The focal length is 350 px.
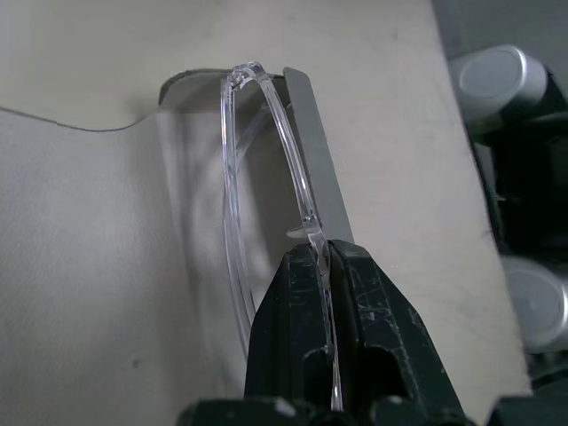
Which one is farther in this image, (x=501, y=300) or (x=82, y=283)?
(x=501, y=300)

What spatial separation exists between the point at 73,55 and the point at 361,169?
13.5 centimetres

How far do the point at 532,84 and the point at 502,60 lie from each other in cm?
3.6

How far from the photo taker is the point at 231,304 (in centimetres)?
13.7

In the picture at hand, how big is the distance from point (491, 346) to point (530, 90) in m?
0.266

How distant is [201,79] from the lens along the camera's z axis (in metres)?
0.135

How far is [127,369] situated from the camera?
124 mm

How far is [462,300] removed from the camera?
0.568ft

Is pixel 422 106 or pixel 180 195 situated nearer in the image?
pixel 180 195

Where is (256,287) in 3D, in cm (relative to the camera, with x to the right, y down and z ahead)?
(-1.0, 2.9, 13.9)

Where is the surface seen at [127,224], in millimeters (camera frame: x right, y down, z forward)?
(-59, 3, 133)

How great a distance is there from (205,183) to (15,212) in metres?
0.068

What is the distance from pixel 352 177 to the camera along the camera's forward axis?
169 mm

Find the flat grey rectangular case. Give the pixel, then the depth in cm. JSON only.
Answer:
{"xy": [313, 151], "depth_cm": 12.0}

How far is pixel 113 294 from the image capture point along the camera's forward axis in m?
0.127

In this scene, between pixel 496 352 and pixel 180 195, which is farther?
pixel 496 352

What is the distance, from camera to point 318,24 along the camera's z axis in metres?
0.180

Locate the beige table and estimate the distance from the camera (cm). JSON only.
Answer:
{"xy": [89, 53], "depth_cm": 14.3}

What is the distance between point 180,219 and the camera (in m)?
0.140
